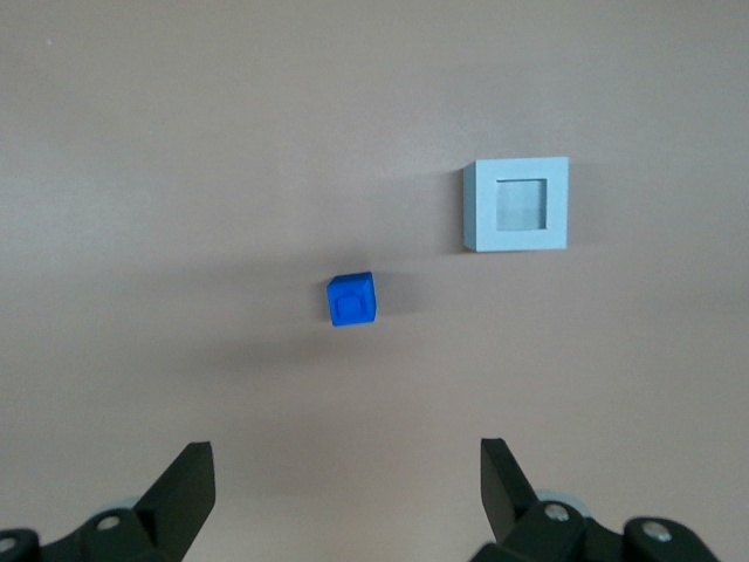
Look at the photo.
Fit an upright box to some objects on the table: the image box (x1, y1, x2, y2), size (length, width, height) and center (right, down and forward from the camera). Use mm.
- light blue square block: [463, 157, 569, 252], [96, 90, 79], [143, -81, 482] mm
- blue cube: [327, 272, 377, 327], [49, 48, 79], [-22, 18, 503] mm

